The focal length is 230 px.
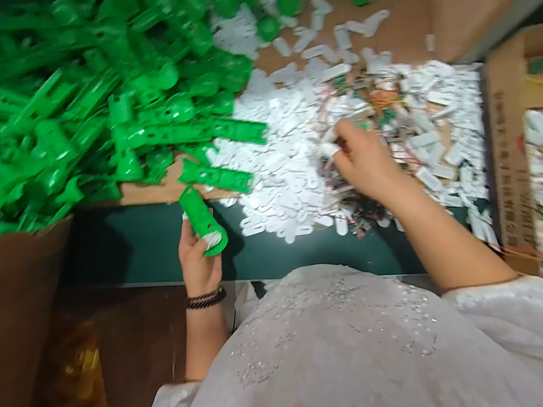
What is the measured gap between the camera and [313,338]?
0.824 ft

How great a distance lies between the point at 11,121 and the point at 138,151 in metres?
0.272

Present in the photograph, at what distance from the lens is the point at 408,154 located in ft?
1.414

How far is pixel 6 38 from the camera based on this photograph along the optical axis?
18.19 inches

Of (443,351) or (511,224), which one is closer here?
(443,351)

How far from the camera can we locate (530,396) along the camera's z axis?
161 millimetres

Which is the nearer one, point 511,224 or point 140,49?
point 511,224

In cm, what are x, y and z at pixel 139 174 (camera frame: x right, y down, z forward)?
(-27.3, -5.9, 48.2)

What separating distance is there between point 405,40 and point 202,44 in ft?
1.383

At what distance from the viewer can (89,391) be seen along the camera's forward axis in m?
0.651

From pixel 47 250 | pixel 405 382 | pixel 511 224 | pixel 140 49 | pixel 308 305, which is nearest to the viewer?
pixel 405 382

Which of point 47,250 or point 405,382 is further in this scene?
point 47,250

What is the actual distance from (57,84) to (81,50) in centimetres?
8.4

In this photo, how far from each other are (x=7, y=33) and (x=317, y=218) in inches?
28.37

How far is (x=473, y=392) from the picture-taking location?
0.569ft

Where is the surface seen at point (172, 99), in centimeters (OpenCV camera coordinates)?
(-19.7, -20.7, 46.4)

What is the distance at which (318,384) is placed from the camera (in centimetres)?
20.7

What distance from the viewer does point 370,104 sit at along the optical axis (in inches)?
17.11

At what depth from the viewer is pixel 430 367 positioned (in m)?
0.199

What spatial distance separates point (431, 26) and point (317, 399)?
0.639 metres

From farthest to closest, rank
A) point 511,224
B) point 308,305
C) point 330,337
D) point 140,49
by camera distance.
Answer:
point 140,49
point 511,224
point 308,305
point 330,337

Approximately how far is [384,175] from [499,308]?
0.190 m

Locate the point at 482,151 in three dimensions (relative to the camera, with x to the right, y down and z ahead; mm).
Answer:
(403, -100, 447)
